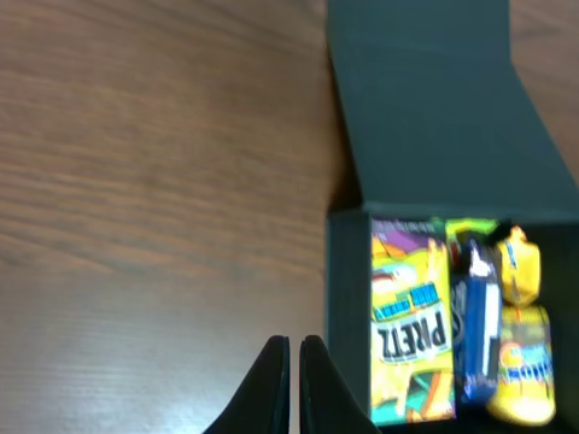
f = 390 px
what is distance of the point at x=81, y=136 to the camera
Measure in centimeters. Digits only.
30.0
Distance between the point at x=256, y=135 and the point at x=82, y=245 please
Measure in centimeters. Digits only.
16.1
How far away from the viewer does the point at x=82, y=245 sit in centimeters? Digits only.
29.6
For this image, determine the depth of the point at x=65, y=64. Measure in centimeters. Digits only.
30.0
